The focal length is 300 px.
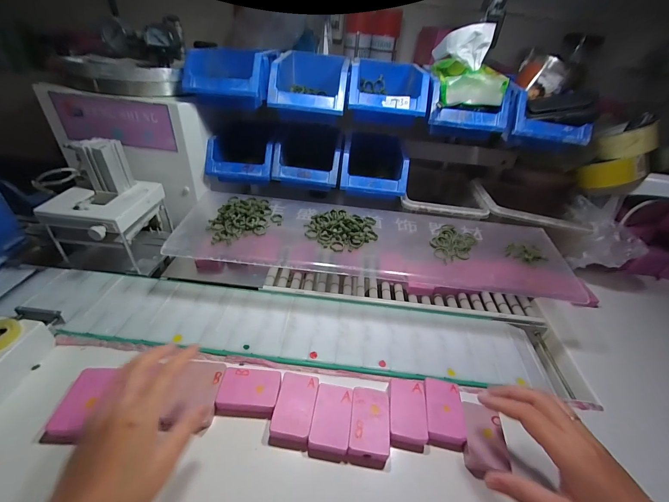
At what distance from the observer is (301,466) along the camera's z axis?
31.9 centimetres

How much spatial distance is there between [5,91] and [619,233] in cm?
140.2

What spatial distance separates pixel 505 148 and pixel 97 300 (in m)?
0.812

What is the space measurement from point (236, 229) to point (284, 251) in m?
0.083

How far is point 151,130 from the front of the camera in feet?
1.653

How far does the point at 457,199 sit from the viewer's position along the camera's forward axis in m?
0.696

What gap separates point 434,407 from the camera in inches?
14.12

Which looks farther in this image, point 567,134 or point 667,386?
point 667,386

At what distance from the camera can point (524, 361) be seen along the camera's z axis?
17.23 inches

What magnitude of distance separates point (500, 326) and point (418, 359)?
0.163 m

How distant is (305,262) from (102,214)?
32.1 cm

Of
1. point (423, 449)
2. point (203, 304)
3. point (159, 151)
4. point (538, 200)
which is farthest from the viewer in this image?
point (538, 200)

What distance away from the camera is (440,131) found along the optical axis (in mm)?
636

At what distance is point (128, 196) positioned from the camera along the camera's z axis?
0.496 meters

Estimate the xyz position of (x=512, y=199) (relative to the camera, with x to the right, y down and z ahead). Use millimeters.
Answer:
(404, -118, 678)

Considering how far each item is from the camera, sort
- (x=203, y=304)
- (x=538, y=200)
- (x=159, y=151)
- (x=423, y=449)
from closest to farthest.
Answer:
(x=423, y=449) → (x=203, y=304) → (x=159, y=151) → (x=538, y=200)

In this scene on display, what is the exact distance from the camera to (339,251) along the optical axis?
44.7 cm

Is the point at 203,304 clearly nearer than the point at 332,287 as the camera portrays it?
Yes

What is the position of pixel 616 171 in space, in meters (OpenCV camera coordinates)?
(0.497, -0.139, 0.526)

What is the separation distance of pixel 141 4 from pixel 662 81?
49.32 inches

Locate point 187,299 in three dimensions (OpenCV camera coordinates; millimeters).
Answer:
(-231, 76, 467)

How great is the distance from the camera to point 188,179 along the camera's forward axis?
1.829 feet
